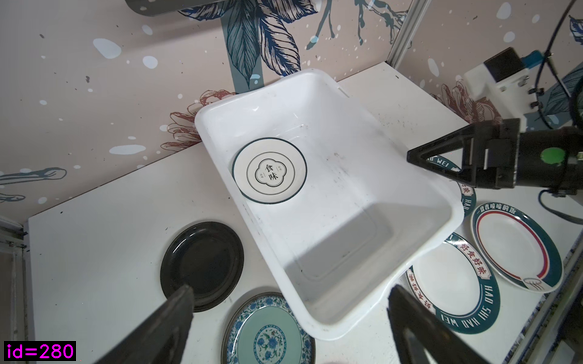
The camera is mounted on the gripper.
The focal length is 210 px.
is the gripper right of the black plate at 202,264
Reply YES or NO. YES.
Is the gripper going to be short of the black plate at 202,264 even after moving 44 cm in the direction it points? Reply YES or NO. NO.
